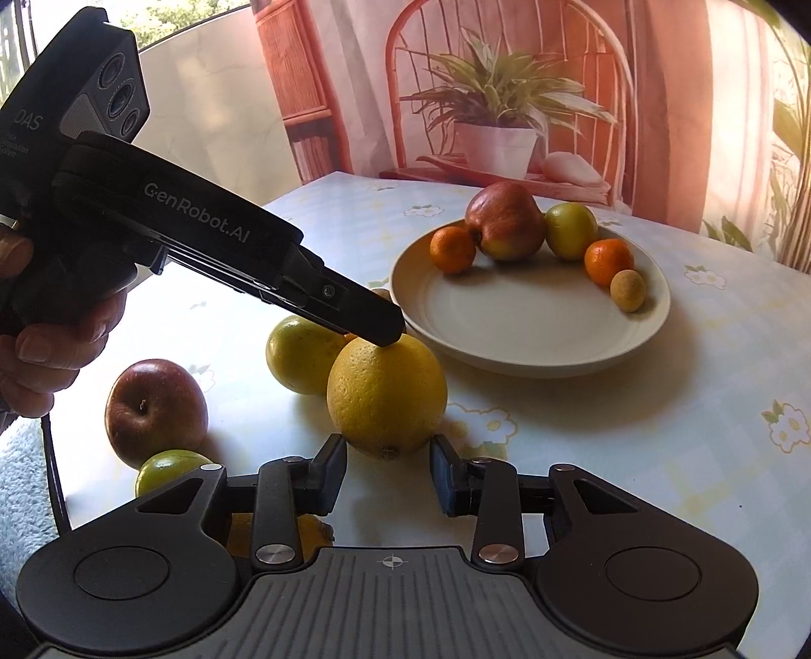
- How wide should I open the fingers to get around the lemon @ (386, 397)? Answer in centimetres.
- around 5 centimetres
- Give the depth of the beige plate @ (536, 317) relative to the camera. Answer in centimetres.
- around 24 centimetres
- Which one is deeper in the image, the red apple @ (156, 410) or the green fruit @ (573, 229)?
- the green fruit
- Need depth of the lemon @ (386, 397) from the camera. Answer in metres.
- around 0.13 metres
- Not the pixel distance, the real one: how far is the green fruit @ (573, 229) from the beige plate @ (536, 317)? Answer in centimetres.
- around 8 centimetres
